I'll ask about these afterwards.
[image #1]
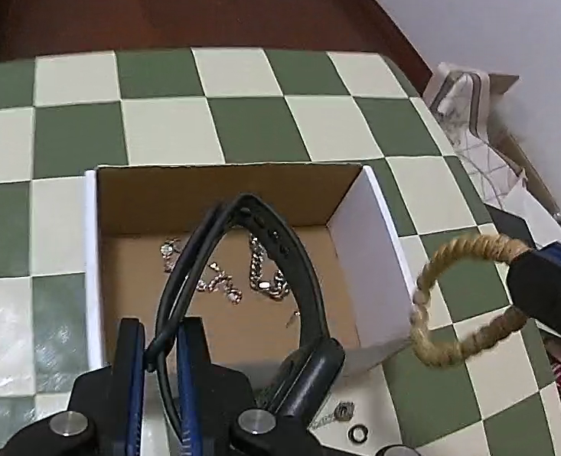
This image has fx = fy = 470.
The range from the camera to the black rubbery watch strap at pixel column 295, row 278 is 5.6 in.
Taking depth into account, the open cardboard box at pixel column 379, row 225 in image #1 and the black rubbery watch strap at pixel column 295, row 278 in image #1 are 6.6 in apart.
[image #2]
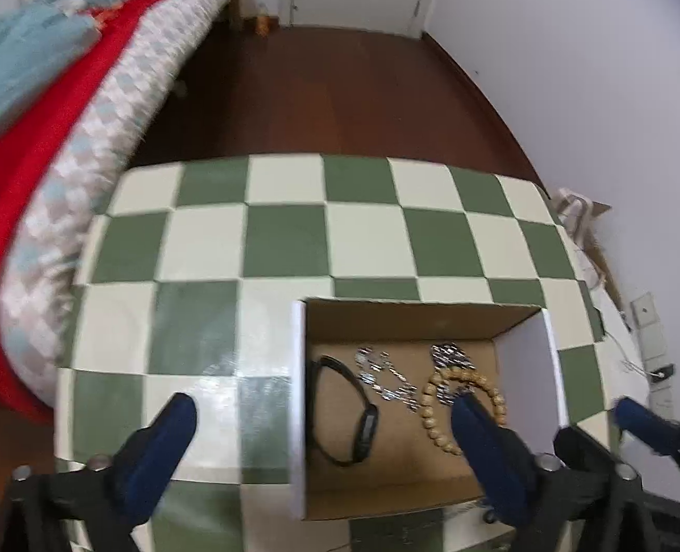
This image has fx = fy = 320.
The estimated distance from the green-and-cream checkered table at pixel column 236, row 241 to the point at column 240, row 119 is 38.5 in.
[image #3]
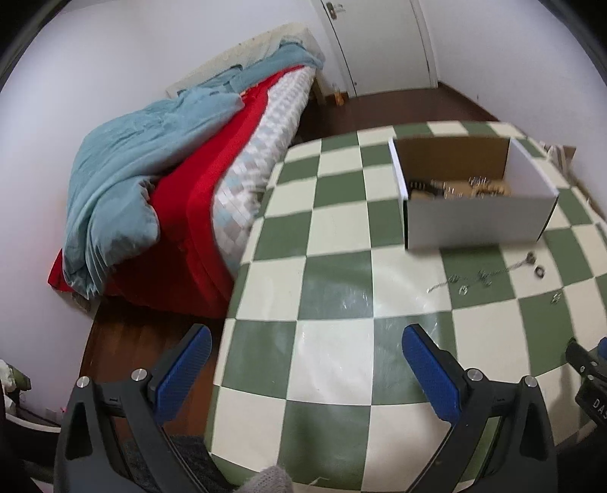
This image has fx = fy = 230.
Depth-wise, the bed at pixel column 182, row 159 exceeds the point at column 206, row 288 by 3.3 in.
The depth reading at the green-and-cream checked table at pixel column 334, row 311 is 8.8 in.
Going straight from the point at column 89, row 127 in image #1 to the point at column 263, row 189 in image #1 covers 6.3 in.
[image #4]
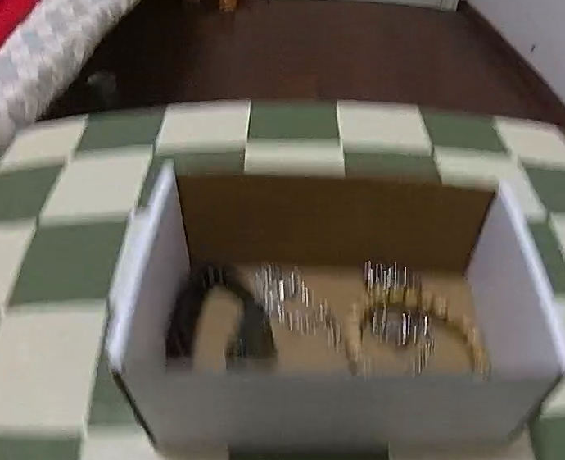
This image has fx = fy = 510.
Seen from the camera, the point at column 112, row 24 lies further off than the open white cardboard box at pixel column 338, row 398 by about 26.8 in.
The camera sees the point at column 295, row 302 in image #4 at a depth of 11.2 in.
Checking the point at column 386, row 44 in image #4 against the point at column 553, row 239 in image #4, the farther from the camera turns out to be the point at column 386, row 44 in image #4.
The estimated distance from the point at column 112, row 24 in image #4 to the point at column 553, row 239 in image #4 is 33.5 in.
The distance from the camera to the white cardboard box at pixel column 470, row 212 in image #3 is 6.8 in.
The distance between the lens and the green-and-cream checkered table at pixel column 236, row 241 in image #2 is 10.7 in.
